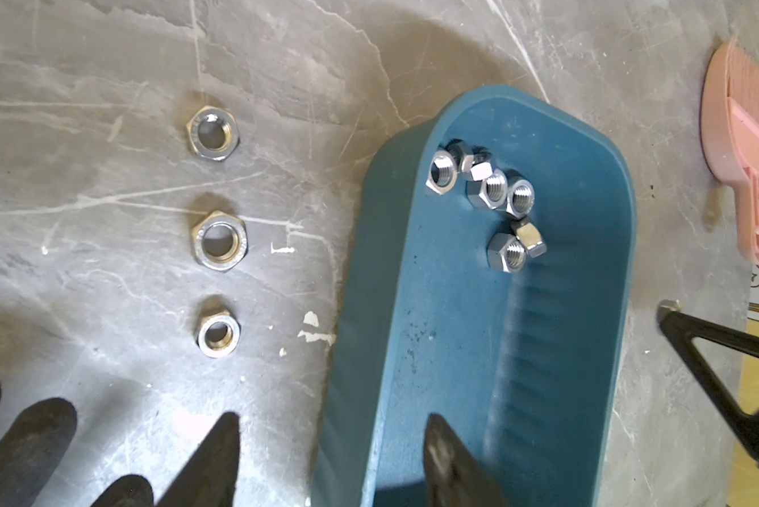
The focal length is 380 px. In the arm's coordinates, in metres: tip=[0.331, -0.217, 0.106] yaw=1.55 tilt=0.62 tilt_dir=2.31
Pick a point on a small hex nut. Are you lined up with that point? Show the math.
Small hex nut: pixel (525, 230)
Where the gripper would land if lowered straight down: (234, 324)
Offset right in the image ≈ 0.188 m
Offset up in the image ≈ 0.034 m
Image right, in the arm's axes = (cos(yaw), sin(yaw)) = (cos(1.55), sin(1.55)) = (0.021, 1.000)
Image up, in the arm's axes = (-sin(yaw), cos(yaw)) = (-1.000, 0.021)
Move = offset right × image right + offset up × image up = 0.188 × (0.021, 1.000) + 0.034 × (-1.000, 0.021) = (-0.030, 0.189) m
New position = tip + move = (0.331, -0.217) + (-0.030, 0.189) = (0.301, -0.028) m
Length of the move = √((-0.030)² + 0.189²) = 0.191 m
Lined up (within 0.02 m)? 0.191 ≥ 0.02, so no
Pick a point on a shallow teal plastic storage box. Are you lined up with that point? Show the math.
Shallow teal plastic storage box: pixel (483, 346)
Where the gripper would land if lowered straight down: (234, 324)
Offset right in the image ≈ 0.170 m
Offset up in the image ≈ -0.041 m
Image right, in the arm's axes = (cos(yaw), sin(yaw)) = (cos(1.55), sin(1.55)) = (0.021, 1.000)
Image up, in the arm's axes = (-sin(yaw), cos(yaw)) = (-1.000, 0.021)
Move = offset right × image right + offset up × image up = 0.170 × (0.021, 1.000) + (-0.041) × (-1.000, 0.021) = (0.045, 0.169) m
New position = tip + move = (0.331, -0.217) + (0.045, 0.169) = (0.376, -0.048) m
Length of the move = √(0.045² + 0.169²) = 0.175 m
Lined up (within 0.02 m)? 0.175 ≥ 0.02, so no
